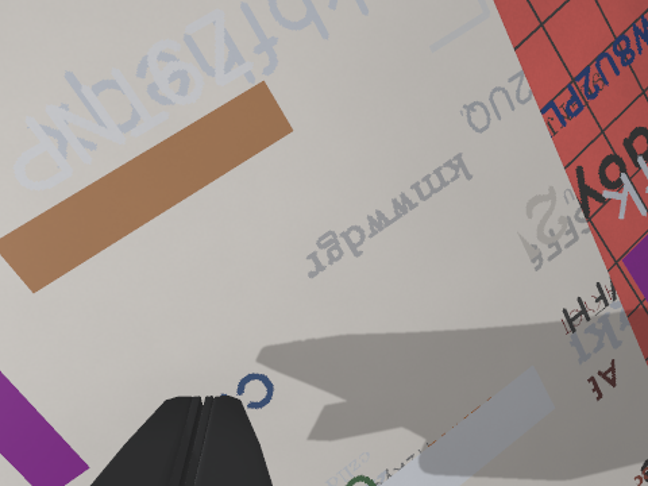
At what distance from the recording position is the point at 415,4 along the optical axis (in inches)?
4.31

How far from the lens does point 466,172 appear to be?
0.393 ft

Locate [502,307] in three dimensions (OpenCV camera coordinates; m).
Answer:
(0.053, 0.019, 0.129)

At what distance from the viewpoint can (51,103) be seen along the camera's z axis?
3.56 inches

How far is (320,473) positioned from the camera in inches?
4.74

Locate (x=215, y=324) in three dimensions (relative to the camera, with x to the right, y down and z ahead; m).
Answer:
(-0.027, 0.020, 0.106)

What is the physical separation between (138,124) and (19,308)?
0.159 feet

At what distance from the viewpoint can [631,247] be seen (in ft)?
0.460

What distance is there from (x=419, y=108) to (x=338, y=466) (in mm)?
100

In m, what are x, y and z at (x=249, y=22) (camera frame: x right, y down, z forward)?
(-0.017, -0.051, 0.099)

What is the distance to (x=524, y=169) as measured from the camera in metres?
0.125

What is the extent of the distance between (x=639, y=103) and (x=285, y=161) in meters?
0.110

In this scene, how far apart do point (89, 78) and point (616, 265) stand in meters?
0.156

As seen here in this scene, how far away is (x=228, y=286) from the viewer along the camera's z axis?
0.348 ft

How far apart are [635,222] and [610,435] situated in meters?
0.072

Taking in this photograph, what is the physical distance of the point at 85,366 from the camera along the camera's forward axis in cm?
9.9

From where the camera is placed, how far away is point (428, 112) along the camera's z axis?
114mm
